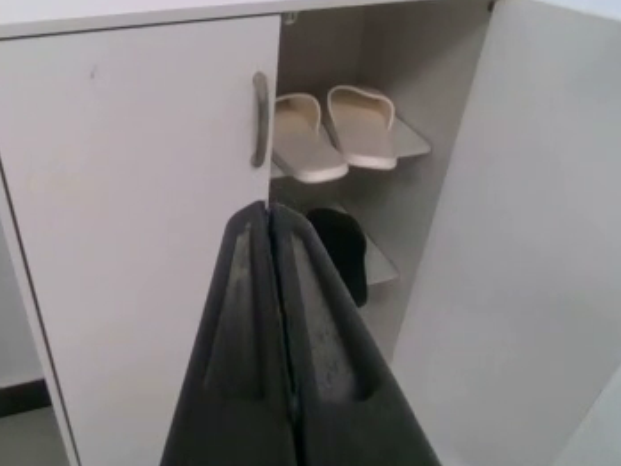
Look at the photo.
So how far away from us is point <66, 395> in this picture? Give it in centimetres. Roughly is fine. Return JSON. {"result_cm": 62}
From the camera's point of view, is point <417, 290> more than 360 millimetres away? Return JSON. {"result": true}
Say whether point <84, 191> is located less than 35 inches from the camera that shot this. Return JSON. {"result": true}
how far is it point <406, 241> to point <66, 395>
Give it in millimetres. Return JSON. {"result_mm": 466}
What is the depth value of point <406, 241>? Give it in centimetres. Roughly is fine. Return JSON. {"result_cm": 80}
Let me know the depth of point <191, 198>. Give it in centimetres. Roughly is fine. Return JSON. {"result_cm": 53}
